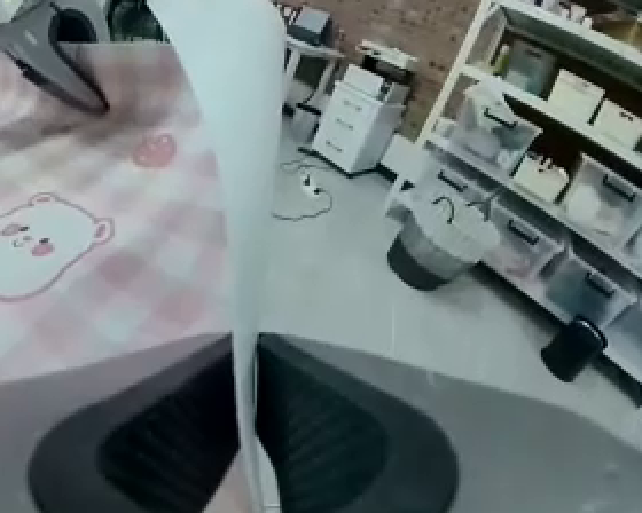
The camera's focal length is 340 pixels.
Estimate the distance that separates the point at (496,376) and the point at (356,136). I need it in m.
Best guess: 1.678 m.
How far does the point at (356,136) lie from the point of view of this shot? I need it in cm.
Around 233.1 cm.
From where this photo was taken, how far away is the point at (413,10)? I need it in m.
Roughly 2.260 m from the viewpoint.
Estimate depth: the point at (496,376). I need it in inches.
The depth is 59.1 in.
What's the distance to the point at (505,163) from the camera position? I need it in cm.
The depth is 170.7 cm.
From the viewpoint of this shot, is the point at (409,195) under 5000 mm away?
Yes
